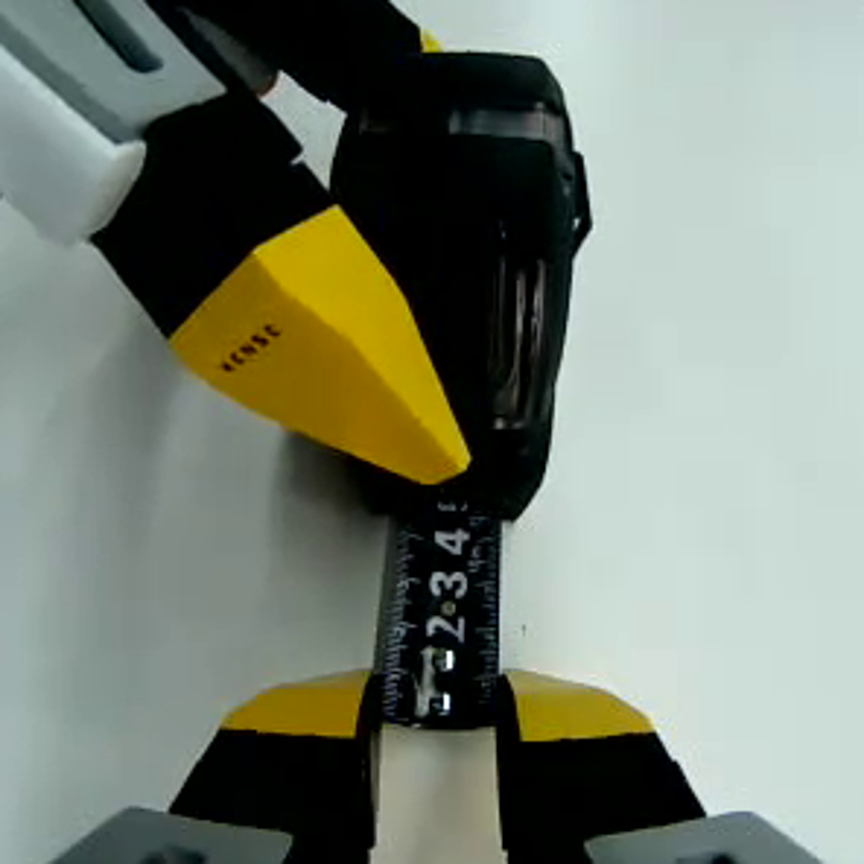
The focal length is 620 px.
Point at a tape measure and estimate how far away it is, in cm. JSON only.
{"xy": [439, 623], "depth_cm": 11.2}
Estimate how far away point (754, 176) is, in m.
0.211
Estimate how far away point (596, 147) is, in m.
0.222
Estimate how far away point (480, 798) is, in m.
0.110
